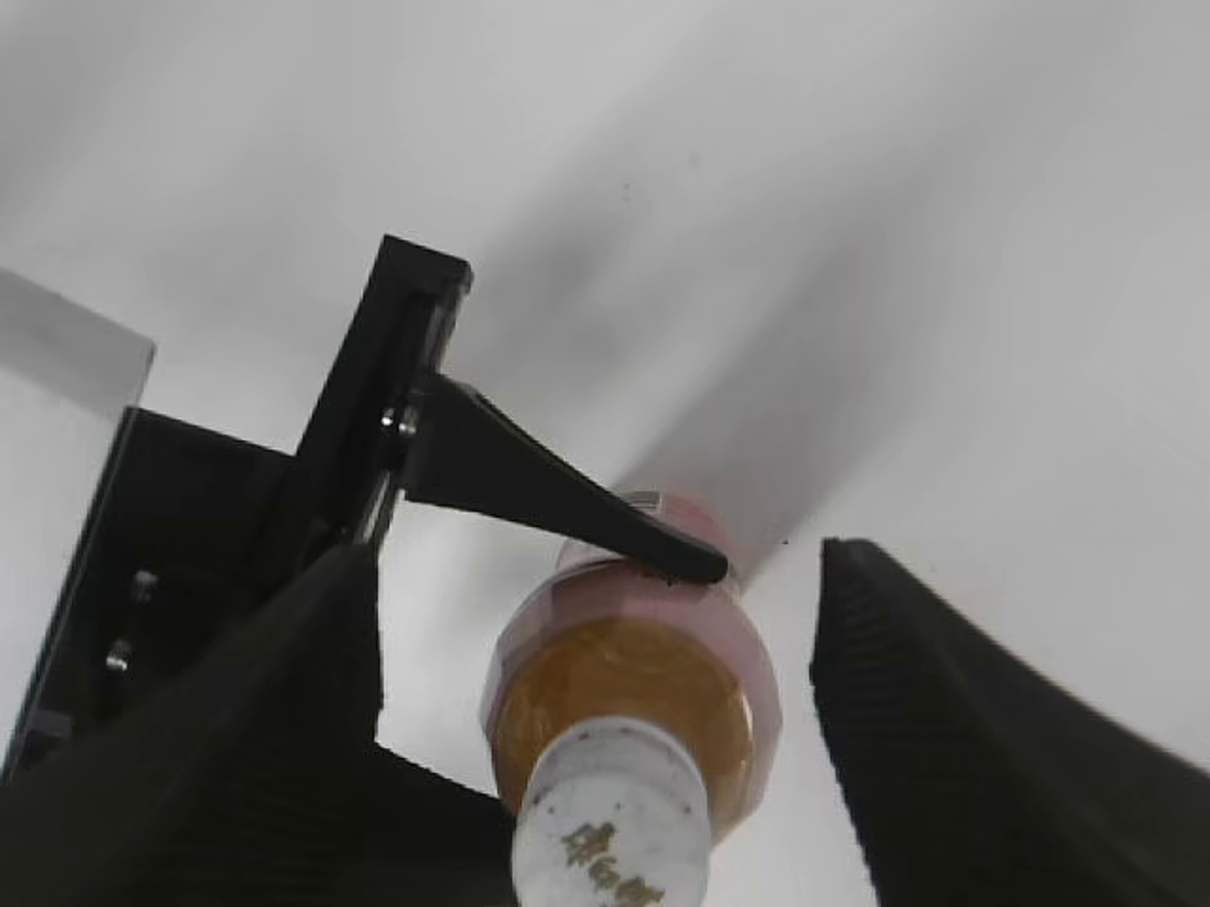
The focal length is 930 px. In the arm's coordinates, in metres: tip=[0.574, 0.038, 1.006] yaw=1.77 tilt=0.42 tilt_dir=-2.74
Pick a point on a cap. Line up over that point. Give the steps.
Cap: pixel (615, 832)
Going straight down, the gripper lands at: (628, 530)
Offset right in the image ≈ 0.000 m
Offset up in the image ≈ -0.042 m
Image right, in the arm's axes = (cos(yaw), sin(yaw)) = (cos(1.77), sin(1.77)) = (-0.198, 0.980)
Image up, in the arm's axes = (-sin(yaw), cos(yaw)) = (-0.980, -0.198)
Move = offset right × image right + offset up × image up = 0.000 × (-0.198, 0.980) + (-0.042) × (-0.980, -0.198) = (0.041, 0.008) m
Target = tip + move = (0.574, 0.038) + (0.041, 0.008) = (0.615, 0.046) m
Length of the move = √(0.041² + 0.008²) = 0.042 m
Lined up already (within 0.02 m)? 0.042 ≥ 0.02, so no
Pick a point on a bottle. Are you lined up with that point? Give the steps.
Bottle: pixel (634, 683)
Going straight down, the gripper lands at: (628, 530)
Offset right in the image ≈ 0.002 m
Offset up in the image ≈ -0.027 m
Image right, in the arm's axes = (cos(yaw), sin(yaw)) = (cos(1.77), sin(1.77)) = (-0.198, 0.980)
Image up, in the arm's axes = (-sin(yaw), cos(yaw)) = (-0.980, -0.198)
Move = offset right × image right + offset up × image up = 0.002 × (-0.198, 0.980) + (-0.027) × (-0.980, -0.198) = (0.026, 0.007) m
Target = tip + move = (0.574, 0.038) + (0.026, 0.007) = (0.600, 0.045) m
Length of the move = √(0.026² + 0.007²) = 0.027 m
Lined up (within 0.02 m)? 0.027 ≥ 0.02, so no
